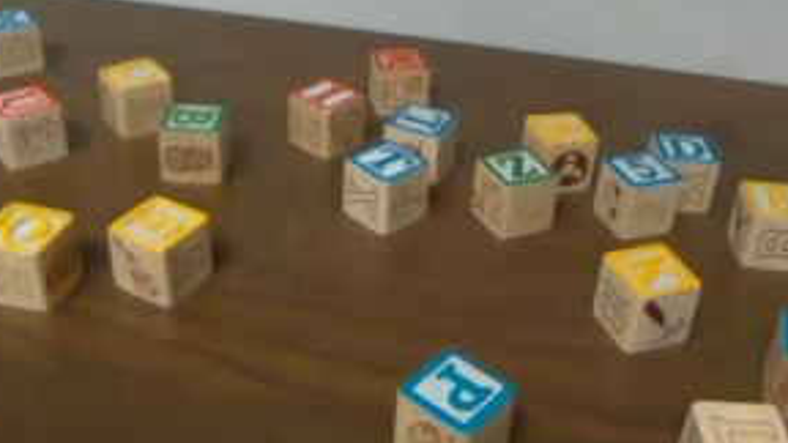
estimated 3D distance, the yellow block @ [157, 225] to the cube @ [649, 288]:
20.0 centimeters.
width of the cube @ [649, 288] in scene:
4.2 centimeters.
